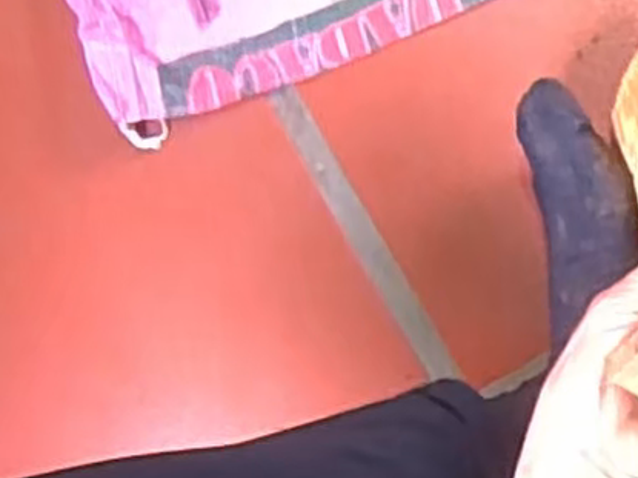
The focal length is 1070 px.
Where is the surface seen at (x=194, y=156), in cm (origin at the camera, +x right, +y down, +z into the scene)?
(-7.0, -4.9, 64.2)

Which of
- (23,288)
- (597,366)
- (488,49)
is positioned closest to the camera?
(597,366)

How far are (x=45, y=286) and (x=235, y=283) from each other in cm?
11.1

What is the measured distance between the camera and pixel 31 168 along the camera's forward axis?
65.7 centimetres

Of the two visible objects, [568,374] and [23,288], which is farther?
[23,288]

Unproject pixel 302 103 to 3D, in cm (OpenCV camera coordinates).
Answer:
(-0.8, -7.8, 62.7)

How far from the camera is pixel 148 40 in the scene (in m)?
0.64

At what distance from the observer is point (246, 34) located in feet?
2.07

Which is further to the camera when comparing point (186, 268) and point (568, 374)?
point (186, 268)

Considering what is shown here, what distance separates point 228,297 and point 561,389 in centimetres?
26.3

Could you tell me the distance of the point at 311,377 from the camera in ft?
2.05

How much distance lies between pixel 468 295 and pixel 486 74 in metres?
0.12

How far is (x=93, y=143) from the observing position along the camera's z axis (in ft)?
2.15

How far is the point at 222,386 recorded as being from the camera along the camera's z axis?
63.7 centimetres

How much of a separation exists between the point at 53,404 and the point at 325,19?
0.27 m

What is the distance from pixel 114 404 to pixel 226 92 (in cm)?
19.1

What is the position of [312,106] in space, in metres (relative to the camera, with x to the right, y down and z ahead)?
(-0.002, -0.076, 0.624)

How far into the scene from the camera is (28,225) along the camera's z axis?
65.5 cm

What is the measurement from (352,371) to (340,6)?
20.9 cm

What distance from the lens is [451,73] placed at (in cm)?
60.2

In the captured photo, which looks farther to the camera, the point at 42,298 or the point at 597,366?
the point at 42,298

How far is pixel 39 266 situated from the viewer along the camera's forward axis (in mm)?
654

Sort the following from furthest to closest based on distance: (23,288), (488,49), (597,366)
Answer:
(23,288), (488,49), (597,366)
